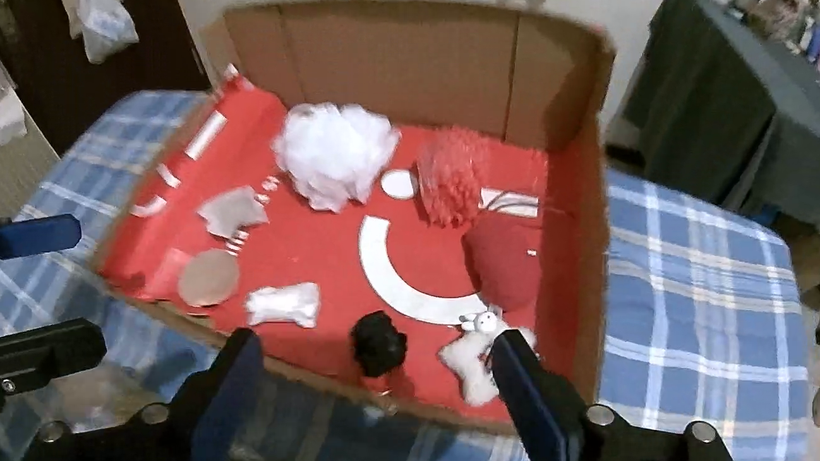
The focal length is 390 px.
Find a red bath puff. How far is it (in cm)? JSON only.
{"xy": [451, 181], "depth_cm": 28.0}
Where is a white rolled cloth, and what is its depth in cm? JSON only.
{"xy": [282, 304], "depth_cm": 25.6}
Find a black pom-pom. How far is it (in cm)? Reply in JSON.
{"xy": [378, 342], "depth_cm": 22.5}
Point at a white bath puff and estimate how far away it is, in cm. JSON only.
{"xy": [338, 157], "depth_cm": 29.0}
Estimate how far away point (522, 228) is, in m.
0.30
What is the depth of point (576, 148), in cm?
30.8
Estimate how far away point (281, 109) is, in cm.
40.5
